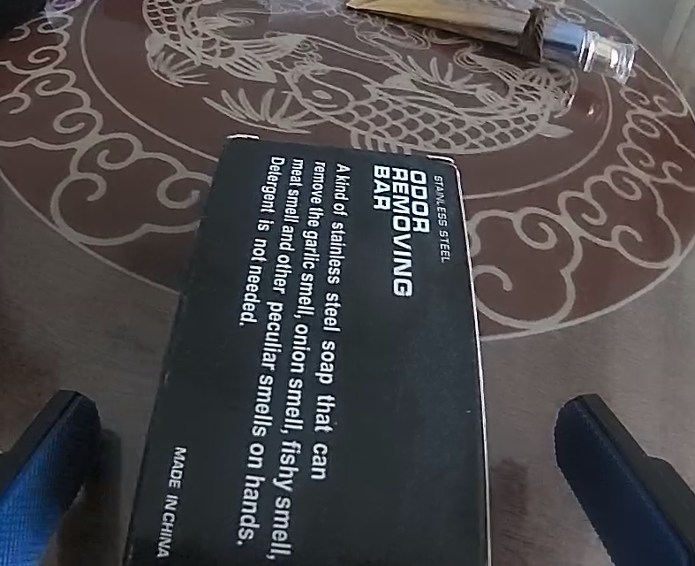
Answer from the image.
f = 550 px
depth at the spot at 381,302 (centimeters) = 10.3
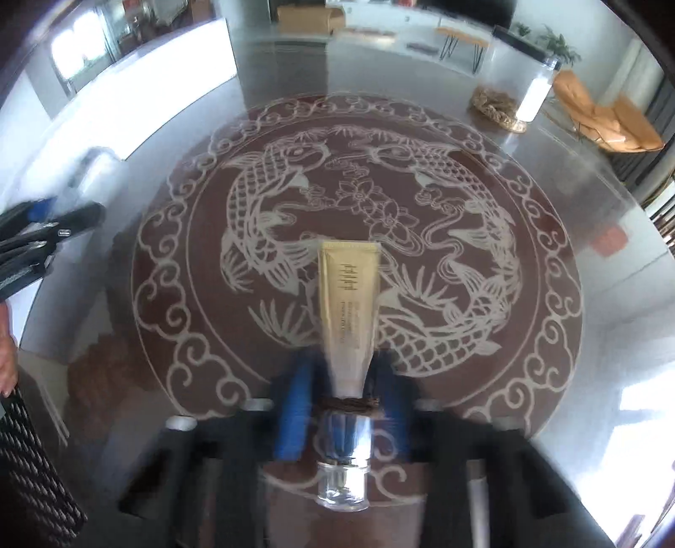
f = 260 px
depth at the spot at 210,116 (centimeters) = 20.3
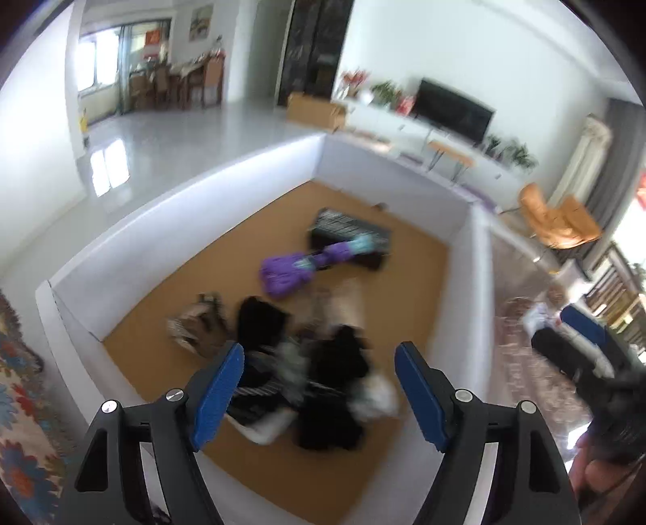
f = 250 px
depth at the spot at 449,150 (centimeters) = 194.5
